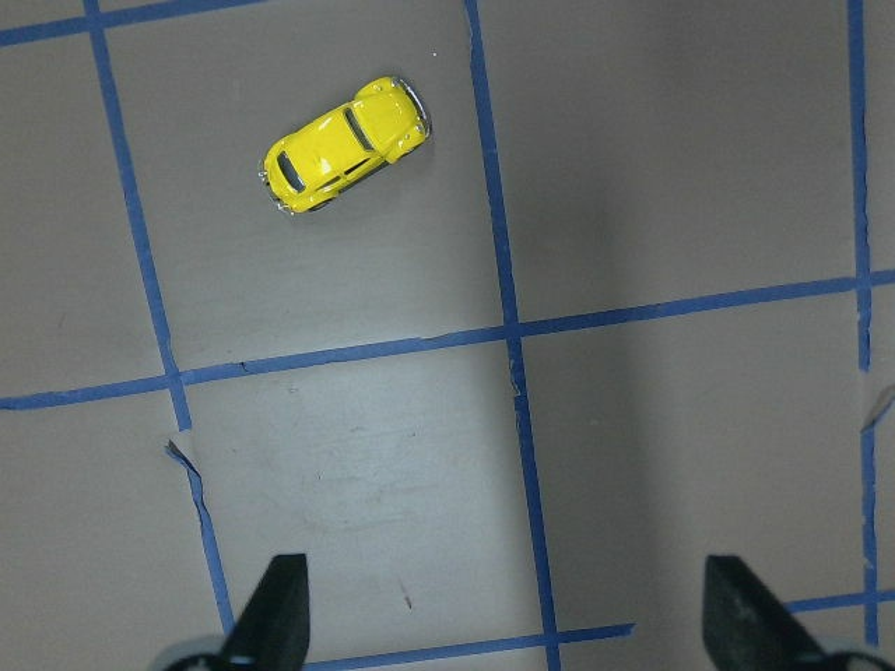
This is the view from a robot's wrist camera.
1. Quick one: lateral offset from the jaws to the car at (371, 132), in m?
left: 0.064 m
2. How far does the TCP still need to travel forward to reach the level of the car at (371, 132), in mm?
257 mm
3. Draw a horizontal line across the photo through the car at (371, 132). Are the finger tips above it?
no
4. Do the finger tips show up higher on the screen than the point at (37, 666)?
yes
